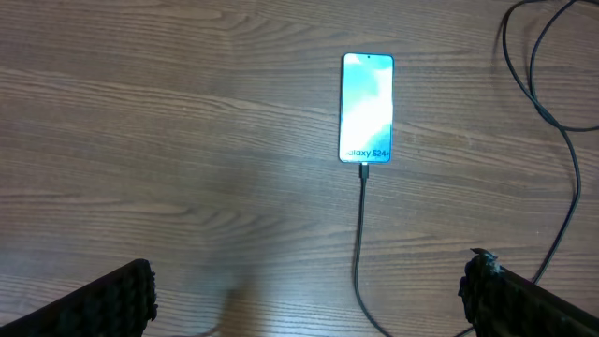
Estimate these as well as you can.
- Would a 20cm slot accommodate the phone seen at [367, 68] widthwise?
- yes
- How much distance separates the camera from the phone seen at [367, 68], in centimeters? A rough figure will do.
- The phone seen at [367, 68] sits about 44cm away.
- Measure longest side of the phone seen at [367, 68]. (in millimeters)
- That's around 156mm.
